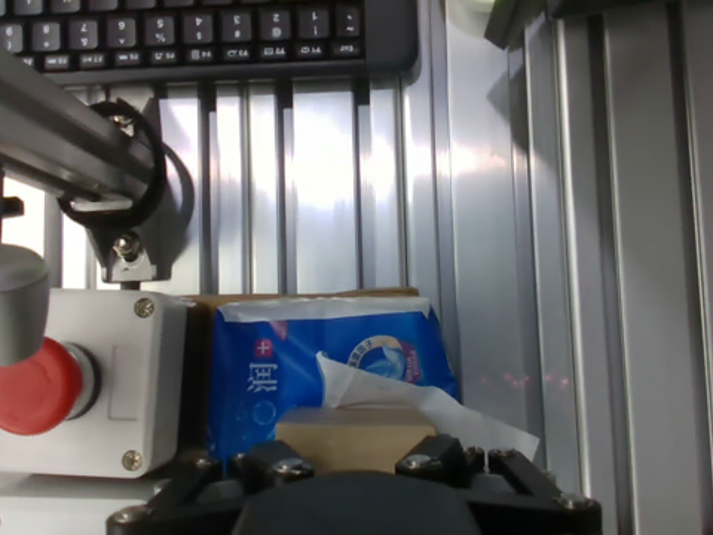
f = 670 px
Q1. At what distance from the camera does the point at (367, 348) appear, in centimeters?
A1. I'd estimate 28.4 centimeters.

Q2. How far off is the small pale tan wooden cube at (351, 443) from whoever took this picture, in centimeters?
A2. 20.8 centimeters, roughly.

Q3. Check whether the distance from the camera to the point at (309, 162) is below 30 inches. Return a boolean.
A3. true

